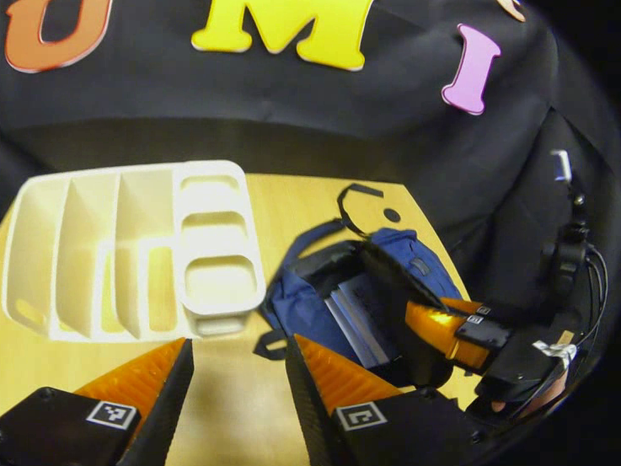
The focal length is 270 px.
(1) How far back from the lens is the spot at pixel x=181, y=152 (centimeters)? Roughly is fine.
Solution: 52 cm
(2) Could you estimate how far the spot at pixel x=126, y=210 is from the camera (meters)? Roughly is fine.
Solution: 0.33 m
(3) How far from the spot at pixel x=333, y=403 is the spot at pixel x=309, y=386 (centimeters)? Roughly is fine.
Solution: 2 cm
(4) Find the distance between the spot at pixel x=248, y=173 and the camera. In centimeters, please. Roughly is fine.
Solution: 62 cm
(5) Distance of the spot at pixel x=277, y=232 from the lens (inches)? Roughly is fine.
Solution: 21 in
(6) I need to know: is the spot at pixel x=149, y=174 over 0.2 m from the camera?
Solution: yes
